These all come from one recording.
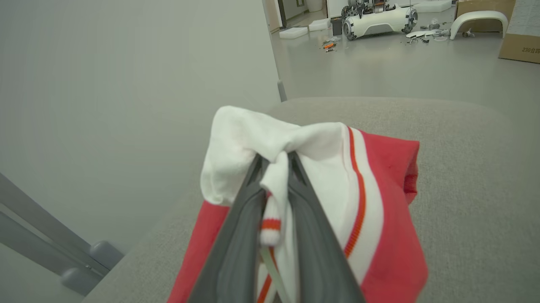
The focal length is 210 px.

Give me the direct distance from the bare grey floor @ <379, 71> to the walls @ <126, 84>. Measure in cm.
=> 165.5
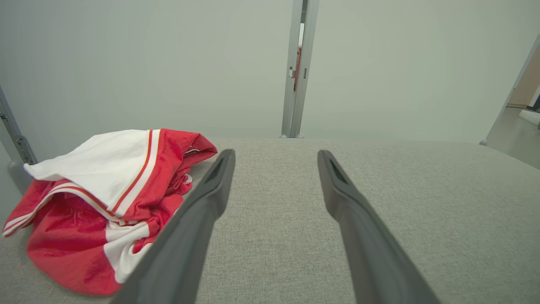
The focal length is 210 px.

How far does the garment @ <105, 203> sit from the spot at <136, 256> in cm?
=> 6.3
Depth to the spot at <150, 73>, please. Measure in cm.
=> 67.6
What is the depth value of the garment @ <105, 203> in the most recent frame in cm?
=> 20.1
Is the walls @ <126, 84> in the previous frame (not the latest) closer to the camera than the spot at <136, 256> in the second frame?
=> no
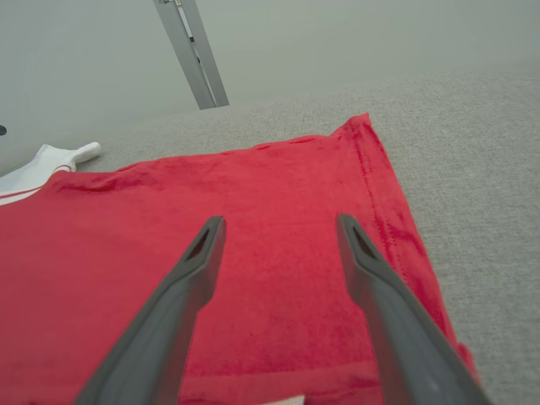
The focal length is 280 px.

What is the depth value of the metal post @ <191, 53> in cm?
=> 59.1
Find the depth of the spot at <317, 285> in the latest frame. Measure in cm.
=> 13.5
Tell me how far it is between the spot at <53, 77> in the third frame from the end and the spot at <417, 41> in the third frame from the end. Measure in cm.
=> 253.6
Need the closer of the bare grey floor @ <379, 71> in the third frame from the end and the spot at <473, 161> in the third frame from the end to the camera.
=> spot at <473, 161> in the third frame from the end
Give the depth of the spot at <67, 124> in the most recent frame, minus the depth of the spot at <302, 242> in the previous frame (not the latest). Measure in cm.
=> 49.4
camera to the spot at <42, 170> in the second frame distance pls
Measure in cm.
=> 20.8
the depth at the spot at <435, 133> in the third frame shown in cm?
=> 20.4
